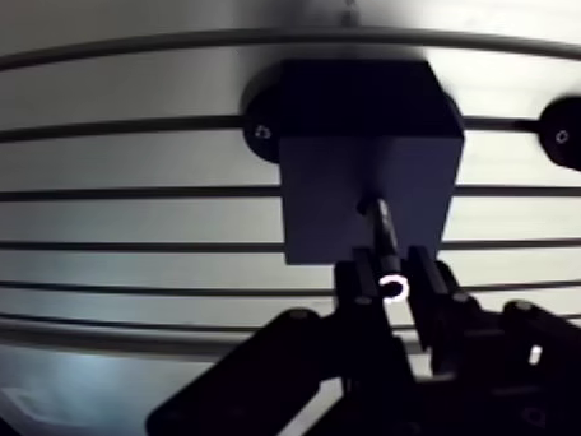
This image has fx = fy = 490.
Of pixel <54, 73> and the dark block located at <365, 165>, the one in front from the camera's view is the dark block located at <365, 165>.
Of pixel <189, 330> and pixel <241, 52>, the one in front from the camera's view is pixel <241, 52>.
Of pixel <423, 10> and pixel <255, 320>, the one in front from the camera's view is pixel <423, 10>.
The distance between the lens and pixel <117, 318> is 15.6 inches.
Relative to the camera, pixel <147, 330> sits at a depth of 16.2 inches.
